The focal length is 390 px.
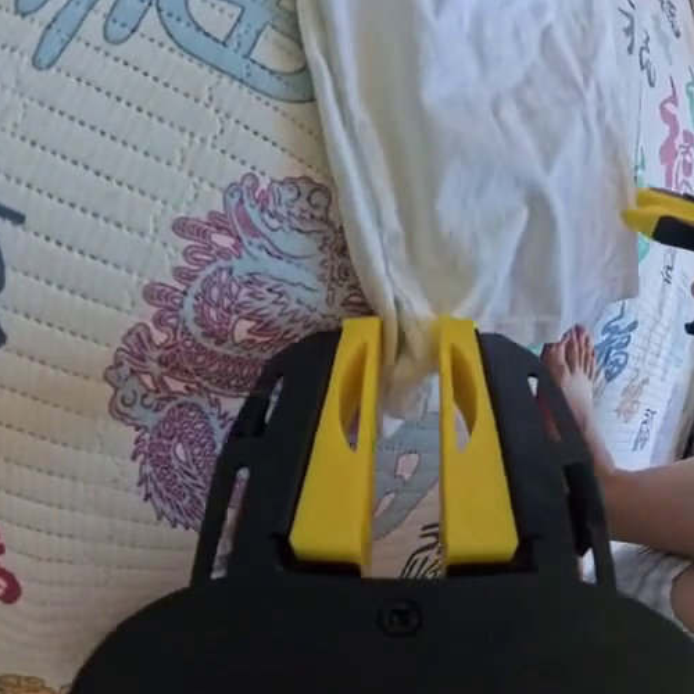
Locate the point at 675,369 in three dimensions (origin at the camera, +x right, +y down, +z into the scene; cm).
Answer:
(47.3, 4.5, 43.4)

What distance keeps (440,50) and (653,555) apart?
416mm

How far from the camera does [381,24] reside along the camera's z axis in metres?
0.133

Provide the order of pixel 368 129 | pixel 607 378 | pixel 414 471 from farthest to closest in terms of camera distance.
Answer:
pixel 607 378
pixel 414 471
pixel 368 129

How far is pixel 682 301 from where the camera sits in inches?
15.73

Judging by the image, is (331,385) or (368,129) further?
(368,129)

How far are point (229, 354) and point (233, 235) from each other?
1.67 inches

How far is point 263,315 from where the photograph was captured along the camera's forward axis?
0.144m

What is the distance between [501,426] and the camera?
81mm

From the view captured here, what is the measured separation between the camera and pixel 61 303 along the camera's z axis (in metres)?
0.108

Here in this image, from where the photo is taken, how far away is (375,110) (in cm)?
14.5

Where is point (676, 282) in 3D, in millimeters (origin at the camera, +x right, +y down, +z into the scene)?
(420, -75, 375)

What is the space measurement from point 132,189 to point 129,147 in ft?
0.046

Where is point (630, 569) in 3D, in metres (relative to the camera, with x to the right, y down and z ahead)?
(0.247, 0.213, 0.261)

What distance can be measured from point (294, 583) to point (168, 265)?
0.348 ft

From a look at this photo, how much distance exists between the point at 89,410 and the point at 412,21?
0.665ft

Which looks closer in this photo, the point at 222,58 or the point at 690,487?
the point at 222,58

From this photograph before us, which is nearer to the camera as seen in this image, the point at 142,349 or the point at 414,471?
the point at 142,349

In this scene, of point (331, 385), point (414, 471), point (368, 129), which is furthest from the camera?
point (414, 471)

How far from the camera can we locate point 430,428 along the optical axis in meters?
0.199

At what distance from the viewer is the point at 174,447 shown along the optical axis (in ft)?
0.444

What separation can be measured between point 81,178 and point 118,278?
0.114 feet

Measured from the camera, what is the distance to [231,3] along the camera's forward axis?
4.27 inches
